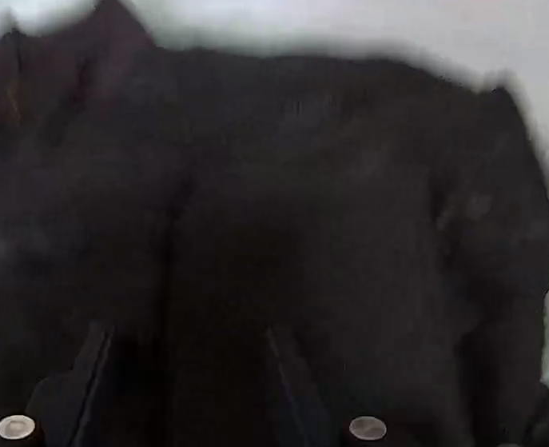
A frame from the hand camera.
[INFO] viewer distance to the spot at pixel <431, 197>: 0.16 m.
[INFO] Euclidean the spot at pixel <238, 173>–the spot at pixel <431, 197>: 0.07 m.
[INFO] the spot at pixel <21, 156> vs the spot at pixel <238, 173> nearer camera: The spot at pixel <238, 173>.
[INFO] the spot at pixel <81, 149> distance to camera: 0.21 m.
